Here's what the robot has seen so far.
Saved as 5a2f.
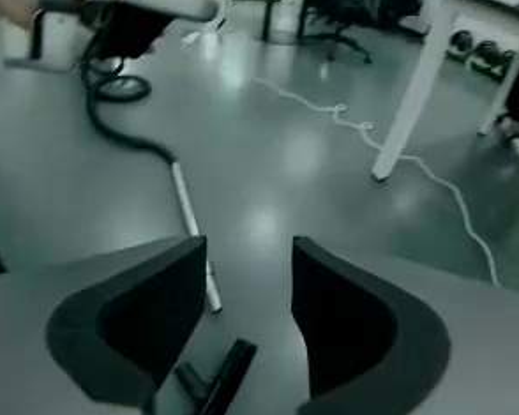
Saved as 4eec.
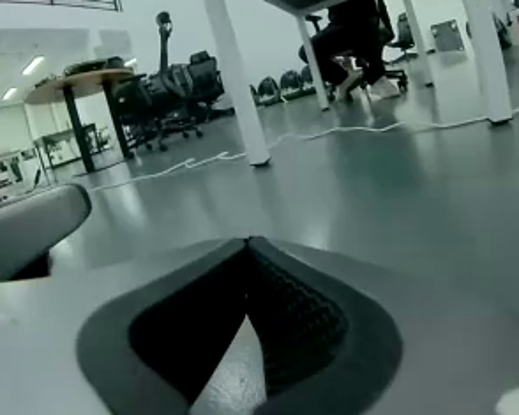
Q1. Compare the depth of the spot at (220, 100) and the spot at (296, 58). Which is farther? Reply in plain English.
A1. The spot at (220, 100) is the more distant one.

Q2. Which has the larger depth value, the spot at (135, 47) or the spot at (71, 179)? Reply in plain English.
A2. The spot at (135, 47) is the farther one.

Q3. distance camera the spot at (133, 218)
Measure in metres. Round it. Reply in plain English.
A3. I'd say 0.72 m.

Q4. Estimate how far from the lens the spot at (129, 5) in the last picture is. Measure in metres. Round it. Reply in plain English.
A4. The depth is 3.82 m.

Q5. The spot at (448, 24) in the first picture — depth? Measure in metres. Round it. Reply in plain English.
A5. Approximately 0.54 m.

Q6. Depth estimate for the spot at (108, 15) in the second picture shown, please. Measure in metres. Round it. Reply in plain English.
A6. It's 3.76 m away.

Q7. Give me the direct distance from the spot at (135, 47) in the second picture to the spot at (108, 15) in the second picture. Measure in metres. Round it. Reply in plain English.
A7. It's about 0.87 m.

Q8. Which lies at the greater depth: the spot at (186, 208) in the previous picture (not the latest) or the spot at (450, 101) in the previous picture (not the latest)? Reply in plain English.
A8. The spot at (450, 101) in the previous picture (not the latest), I'd say.

